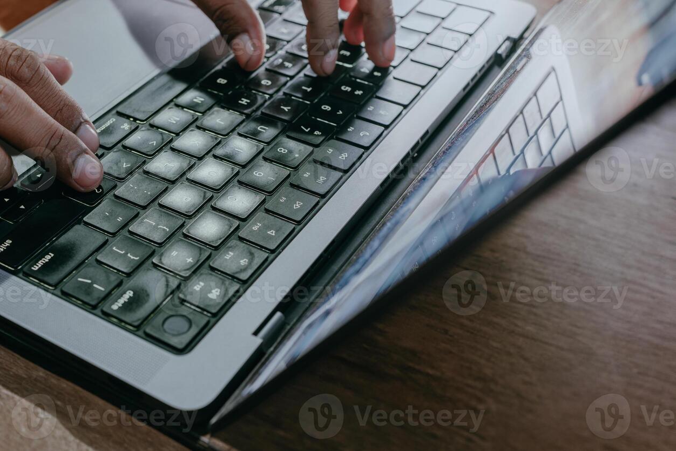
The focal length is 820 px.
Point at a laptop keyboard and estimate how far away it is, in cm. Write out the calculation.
Location: (210, 175)
Endpoints: (34, 282), (485, 12)
Size in the image = √((485 − 34)² + (282 − 12)²) = 526 px
Physical size ≈ 21.5 cm
Depth = focal length × physical size / size in the image = 820 × 21.5 / 526 = 33.5 cm
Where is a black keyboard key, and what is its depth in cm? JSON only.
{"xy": [34, 232], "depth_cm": 31.5}
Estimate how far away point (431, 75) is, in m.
0.396
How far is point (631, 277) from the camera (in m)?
0.298
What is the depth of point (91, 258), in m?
0.306
